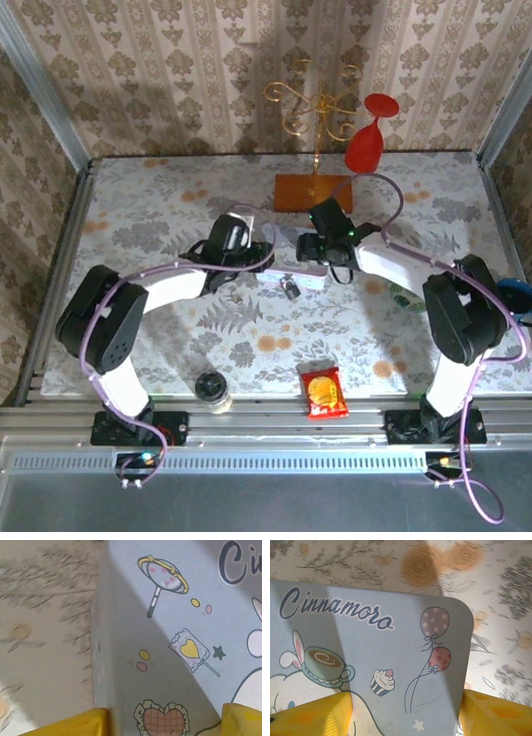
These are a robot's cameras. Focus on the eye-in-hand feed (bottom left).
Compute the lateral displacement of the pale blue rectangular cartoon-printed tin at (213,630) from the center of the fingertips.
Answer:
Should be 1.9 cm right.
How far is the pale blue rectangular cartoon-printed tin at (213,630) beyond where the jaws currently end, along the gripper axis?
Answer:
2.5 cm along the approach axis.
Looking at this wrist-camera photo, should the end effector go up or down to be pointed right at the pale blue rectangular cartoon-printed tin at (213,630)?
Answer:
Up, in the camera frame.
